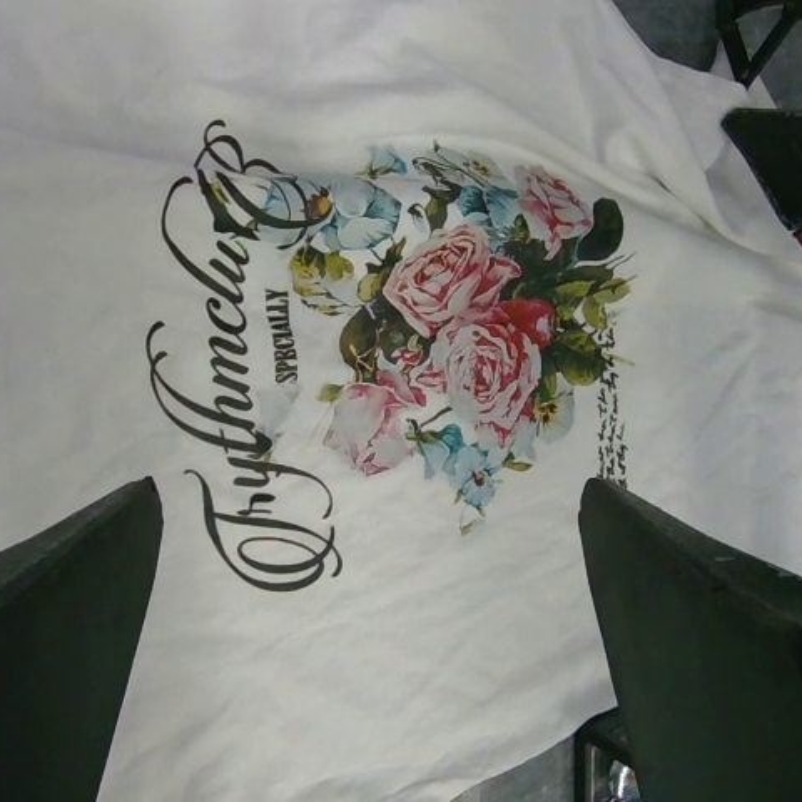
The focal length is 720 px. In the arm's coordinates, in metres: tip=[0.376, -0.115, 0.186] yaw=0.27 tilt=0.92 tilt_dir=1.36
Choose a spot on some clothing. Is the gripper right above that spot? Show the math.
Clothing: pixel (144, 288)
Going straight down, the gripper lands at: (159, 414)
Error right in the image: about -0.005 m
Error up in the image: about 0.051 m
Image right, in the arm's axes = (cos(yaw), sin(yaw)) = (cos(0.27), sin(0.27)) = (0.964, 0.267)
Image up, in the arm's axes = (-sin(yaw), cos(yaw)) = (-0.267, 0.964)
Move = error right * image right + error up * image up = -0.005 * (0.964, 0.267) + 0.051 * (-0.267, 0.964) = (-0.018, 0.048) m
Goal = tip + move = (0.376, -0.115) + (-0.018, 0.048) = (0.358, -0.067) m
Length of the move = sqrt((-0.018)^2 + 0.048^2) = 0.051 m
Lined up (within 0.02 m)? 0.051 >= 0.02, so no
